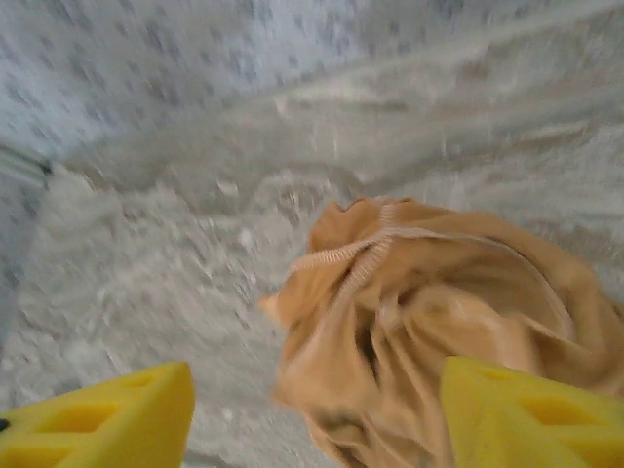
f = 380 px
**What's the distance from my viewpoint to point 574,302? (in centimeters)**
23.2 centimeters

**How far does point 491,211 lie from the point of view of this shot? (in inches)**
12.3 inches

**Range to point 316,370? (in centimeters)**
22.1 centimeters

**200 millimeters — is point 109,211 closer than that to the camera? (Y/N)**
N

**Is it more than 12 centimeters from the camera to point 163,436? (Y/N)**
N

